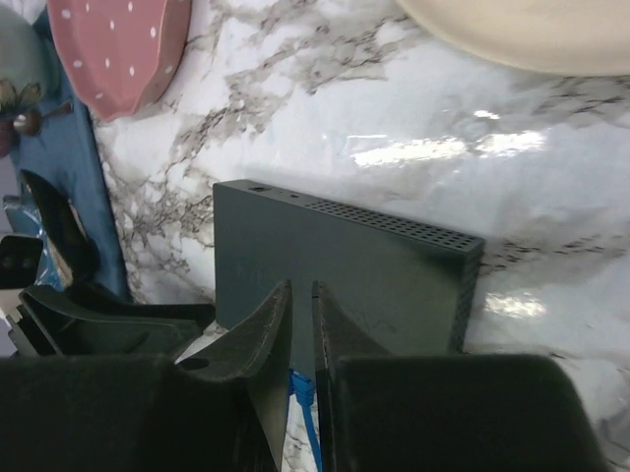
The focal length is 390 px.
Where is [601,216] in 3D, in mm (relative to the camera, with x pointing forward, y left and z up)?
(138, -103, 8)

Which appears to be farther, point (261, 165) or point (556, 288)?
point (261, 165)

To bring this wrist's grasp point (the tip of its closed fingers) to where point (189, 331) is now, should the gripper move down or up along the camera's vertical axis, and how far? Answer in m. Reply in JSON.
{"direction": "down", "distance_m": 0.048}

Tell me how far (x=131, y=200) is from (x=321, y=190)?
0.765 ft

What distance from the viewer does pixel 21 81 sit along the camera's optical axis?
358 mm

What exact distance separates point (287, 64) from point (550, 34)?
13.0cm

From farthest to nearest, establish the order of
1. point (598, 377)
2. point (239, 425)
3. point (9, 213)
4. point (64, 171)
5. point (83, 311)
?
1. point (9, 213)
2. point (64, 171)
3. point (83, 311)
4. point (598, 377)
5. point (239, 425)

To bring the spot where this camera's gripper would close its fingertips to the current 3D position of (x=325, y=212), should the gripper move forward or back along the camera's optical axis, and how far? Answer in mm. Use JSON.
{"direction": "forward", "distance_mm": 39}

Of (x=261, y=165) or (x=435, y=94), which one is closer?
(x=435, y=94)

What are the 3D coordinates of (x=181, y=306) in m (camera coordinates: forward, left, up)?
(0.314, 0.111, -0.056)

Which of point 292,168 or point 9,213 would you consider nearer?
point 292,168

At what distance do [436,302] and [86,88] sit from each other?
345mm

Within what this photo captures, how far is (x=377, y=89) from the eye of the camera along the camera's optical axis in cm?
18.3

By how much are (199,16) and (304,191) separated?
13.9cm

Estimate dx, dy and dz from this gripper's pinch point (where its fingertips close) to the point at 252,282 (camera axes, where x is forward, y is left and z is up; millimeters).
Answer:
(84, 33, -7)

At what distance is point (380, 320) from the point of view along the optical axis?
0.593 feet

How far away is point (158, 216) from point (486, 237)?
0.275 meters

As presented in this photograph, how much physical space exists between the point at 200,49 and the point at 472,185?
0.658ft

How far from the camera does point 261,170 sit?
24.4 centimetres

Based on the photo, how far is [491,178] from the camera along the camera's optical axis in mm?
159

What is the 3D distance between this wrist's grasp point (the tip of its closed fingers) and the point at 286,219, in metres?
0.063

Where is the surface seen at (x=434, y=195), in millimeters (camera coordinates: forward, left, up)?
(176, -53, 20)

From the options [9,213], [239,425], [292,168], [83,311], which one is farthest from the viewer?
[9,213]

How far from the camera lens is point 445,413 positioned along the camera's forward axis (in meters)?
0.030

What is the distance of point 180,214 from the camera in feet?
1.035

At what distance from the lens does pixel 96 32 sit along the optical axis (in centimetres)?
32.0

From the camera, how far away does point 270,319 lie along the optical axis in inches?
4.12
